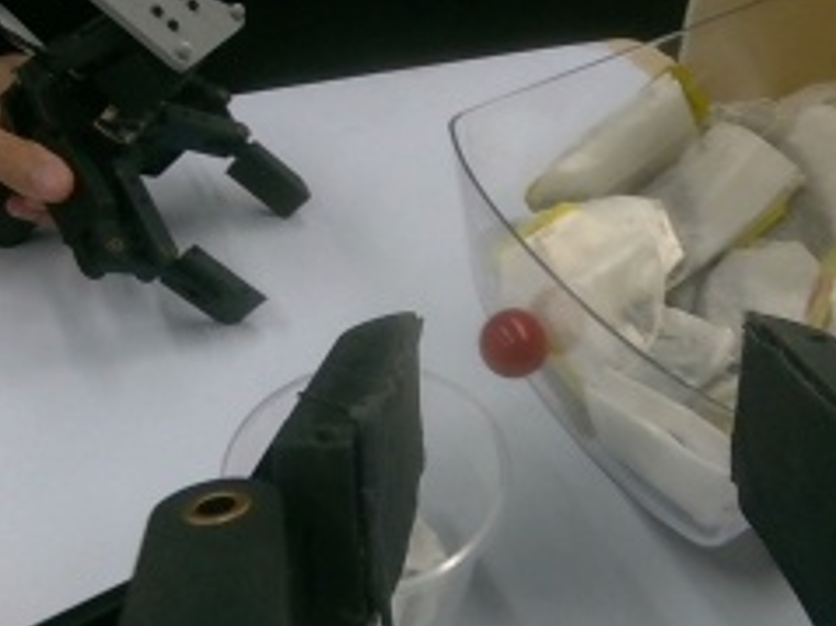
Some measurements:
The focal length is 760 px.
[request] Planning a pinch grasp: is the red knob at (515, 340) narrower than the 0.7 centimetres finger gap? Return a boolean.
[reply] false
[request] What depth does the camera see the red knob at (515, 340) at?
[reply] 18.4 centimetres
